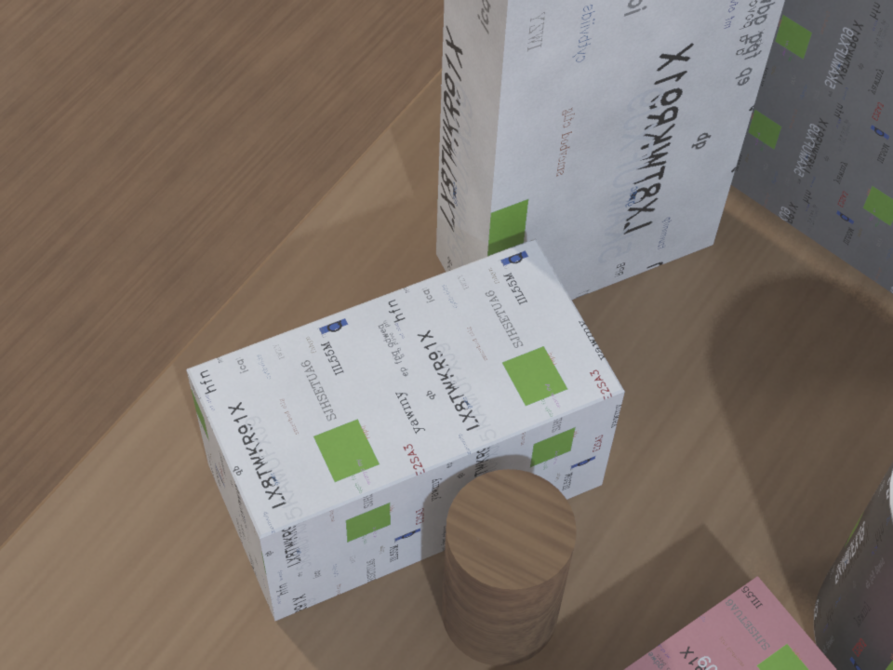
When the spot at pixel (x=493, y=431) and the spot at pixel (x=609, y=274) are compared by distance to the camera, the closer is the spot at pixel (x=493, y=431).
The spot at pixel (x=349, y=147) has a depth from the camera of 147.7 cm.
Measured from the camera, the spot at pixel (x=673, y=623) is 56.3 cm away.
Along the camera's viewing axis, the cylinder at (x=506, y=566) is 49.8 cm out.
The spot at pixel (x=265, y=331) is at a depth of 61.8 cm.
